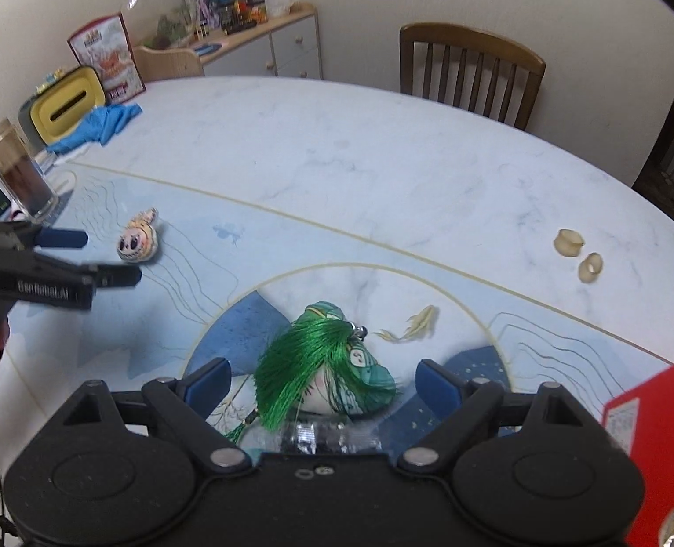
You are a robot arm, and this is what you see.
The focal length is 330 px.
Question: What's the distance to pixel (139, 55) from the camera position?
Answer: About 56.6 cm.

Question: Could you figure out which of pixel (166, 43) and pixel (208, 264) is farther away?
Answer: Pixel (166, 43).

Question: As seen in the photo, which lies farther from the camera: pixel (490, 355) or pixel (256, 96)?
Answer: Pixel (256, 96).

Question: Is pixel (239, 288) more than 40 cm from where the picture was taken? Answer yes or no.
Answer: No.

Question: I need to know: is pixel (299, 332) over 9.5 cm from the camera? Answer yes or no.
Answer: Yes.

